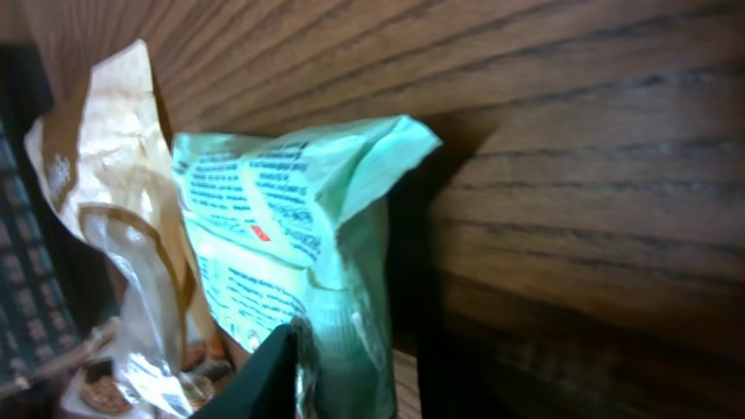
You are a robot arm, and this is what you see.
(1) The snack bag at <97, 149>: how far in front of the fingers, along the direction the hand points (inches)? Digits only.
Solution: 4.0
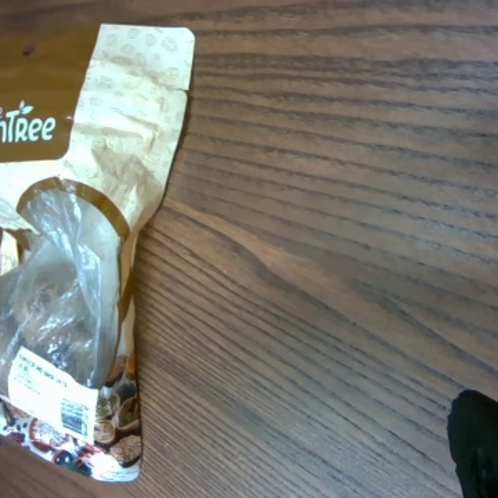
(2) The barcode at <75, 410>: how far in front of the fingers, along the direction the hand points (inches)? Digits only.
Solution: 3.5
